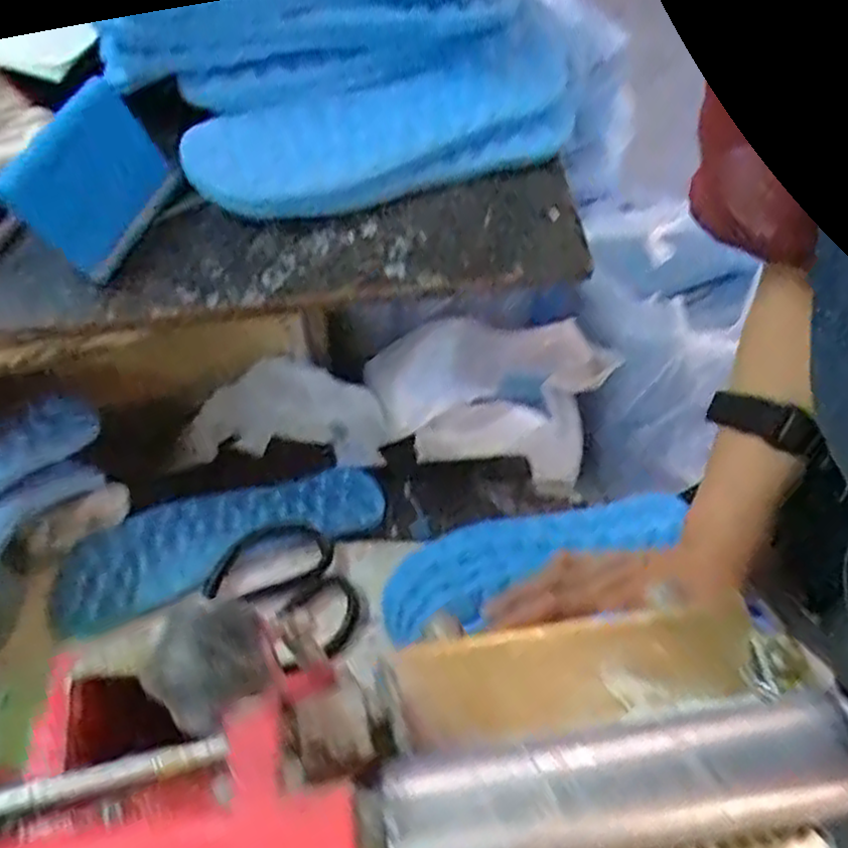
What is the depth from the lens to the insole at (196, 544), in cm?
57.7
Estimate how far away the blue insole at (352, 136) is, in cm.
52.1
